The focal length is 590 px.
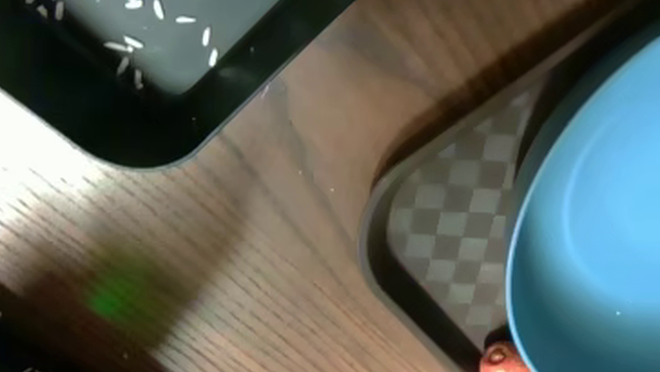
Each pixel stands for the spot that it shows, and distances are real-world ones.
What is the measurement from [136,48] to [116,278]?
9.9 cm

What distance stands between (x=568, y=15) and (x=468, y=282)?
124 millimetres

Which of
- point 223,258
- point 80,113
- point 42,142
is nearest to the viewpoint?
point 80,113

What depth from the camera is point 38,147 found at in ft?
0.747

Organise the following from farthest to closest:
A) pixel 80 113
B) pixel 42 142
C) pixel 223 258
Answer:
pixel 223 258 > pixel 42 142 > pixel 80 113

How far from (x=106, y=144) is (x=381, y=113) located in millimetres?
98

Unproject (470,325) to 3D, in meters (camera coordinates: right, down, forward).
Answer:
(0.069, 0.069, 0.282)

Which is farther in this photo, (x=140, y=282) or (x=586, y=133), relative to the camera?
(x=140, y=282)

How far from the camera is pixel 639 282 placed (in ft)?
0.882

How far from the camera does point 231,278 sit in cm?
26.0

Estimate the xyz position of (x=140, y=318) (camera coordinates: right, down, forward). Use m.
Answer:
(-0.082, 0.058, 0.266)

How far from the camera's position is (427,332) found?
26.9cm

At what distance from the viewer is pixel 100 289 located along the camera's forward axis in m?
0.258

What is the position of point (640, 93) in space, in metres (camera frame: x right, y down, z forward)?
(0.123, -0.037, 0.222)

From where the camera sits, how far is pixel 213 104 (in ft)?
0.693

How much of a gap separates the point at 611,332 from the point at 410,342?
9.8 cm

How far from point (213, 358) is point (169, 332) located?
0.079 feet

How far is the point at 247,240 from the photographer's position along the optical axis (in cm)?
25.2

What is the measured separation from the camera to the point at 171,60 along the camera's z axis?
21.4 centimetres

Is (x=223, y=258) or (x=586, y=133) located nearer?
(x=586, y=133)

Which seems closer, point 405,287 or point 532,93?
point 532,93

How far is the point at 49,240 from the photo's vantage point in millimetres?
245

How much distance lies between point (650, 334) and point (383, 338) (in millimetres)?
132
